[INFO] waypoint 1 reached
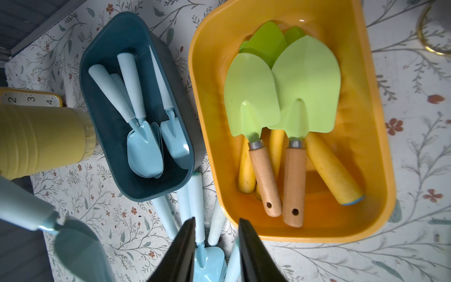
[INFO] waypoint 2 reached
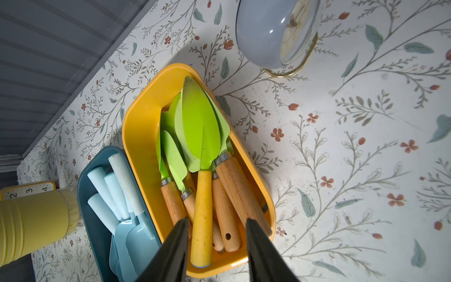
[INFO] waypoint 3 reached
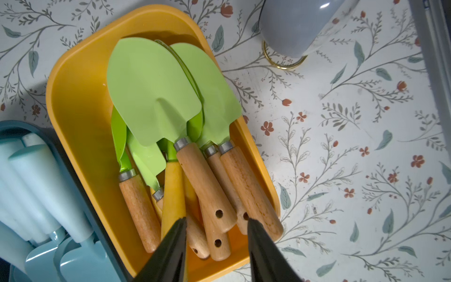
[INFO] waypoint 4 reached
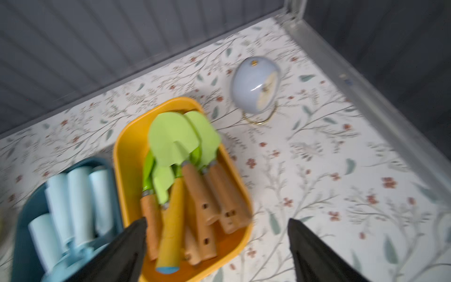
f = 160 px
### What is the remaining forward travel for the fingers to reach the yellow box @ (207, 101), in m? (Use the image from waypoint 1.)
0.135m

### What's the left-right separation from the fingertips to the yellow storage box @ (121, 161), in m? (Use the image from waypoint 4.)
0.163m left

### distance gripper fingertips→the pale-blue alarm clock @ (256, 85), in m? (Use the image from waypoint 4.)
0.198m

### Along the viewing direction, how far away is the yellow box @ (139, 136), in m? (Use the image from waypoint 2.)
0.270m

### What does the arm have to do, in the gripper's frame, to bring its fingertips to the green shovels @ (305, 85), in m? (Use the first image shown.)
0.092m right / 0.059m up / 0.115m forward

